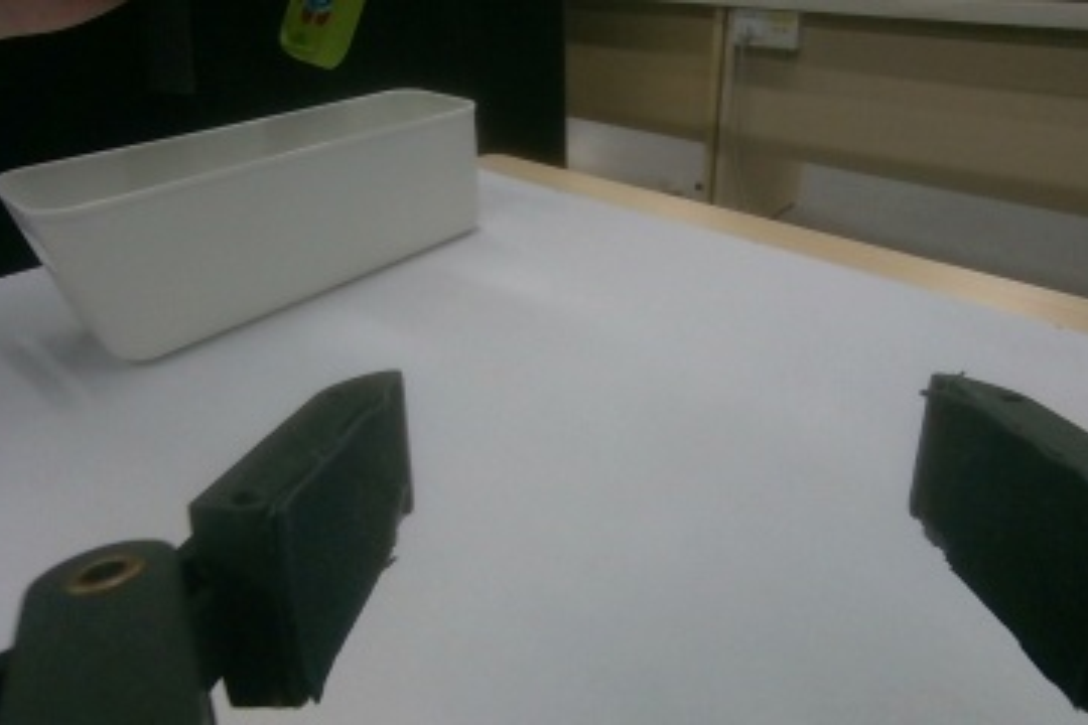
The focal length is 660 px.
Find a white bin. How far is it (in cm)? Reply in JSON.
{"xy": [197, 228], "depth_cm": 35.6}
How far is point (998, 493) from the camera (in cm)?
7.9
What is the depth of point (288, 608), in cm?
6.6
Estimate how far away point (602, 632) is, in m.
0.229
